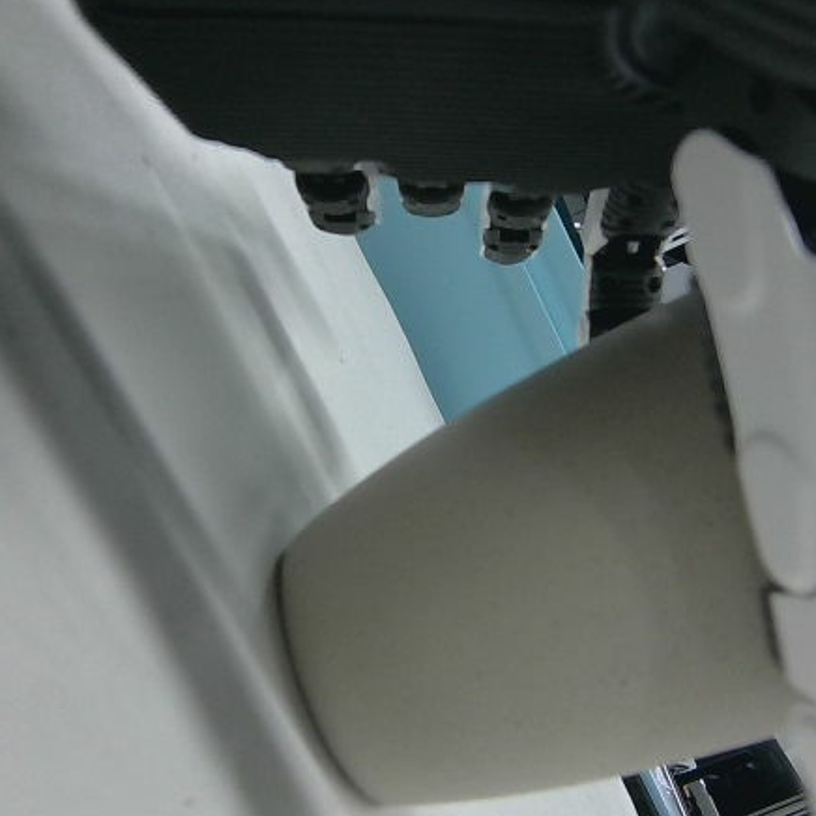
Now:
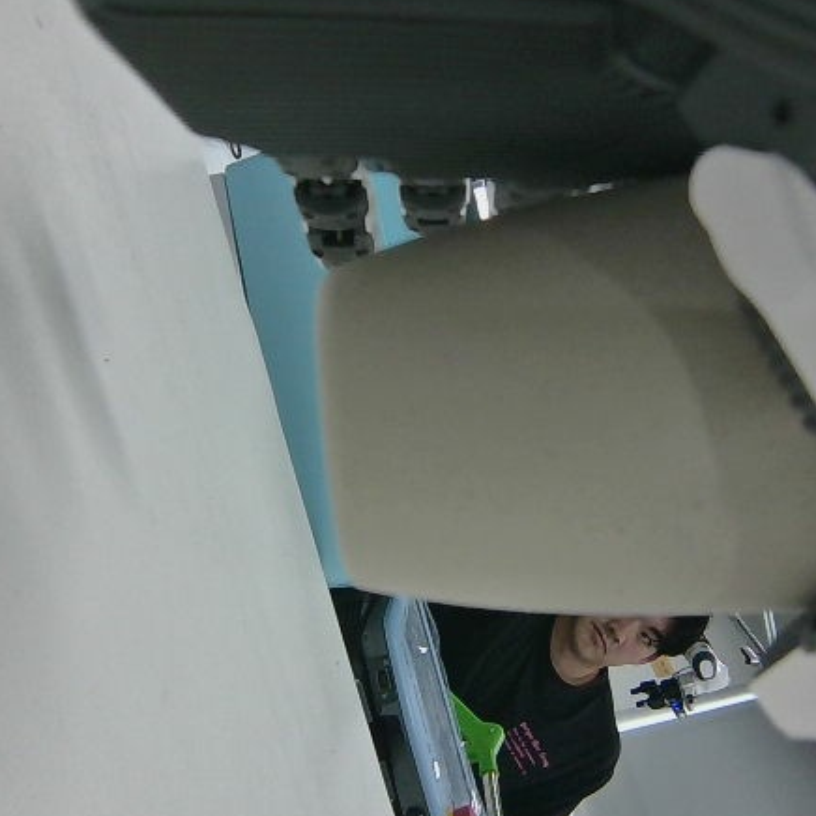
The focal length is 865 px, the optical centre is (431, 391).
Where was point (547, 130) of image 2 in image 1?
on the gripper
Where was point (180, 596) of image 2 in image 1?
hidden
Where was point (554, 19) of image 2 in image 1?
on the gripper
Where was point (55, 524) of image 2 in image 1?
hidden
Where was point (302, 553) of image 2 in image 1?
hidden
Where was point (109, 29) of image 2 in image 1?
on the gripper
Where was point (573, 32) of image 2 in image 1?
on the gripper
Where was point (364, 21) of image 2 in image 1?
on the gripper
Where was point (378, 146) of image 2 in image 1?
on the gripper
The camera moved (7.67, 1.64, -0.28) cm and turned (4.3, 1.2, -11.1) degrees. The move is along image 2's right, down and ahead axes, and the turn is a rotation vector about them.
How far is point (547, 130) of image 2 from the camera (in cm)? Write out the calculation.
In image 1: it moves with the camera, so can't triangulate
Depth: about 8.9 cm
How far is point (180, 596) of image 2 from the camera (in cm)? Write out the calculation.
In image 1: hidden, so can't triangulate
Depth: about 31.9 cm
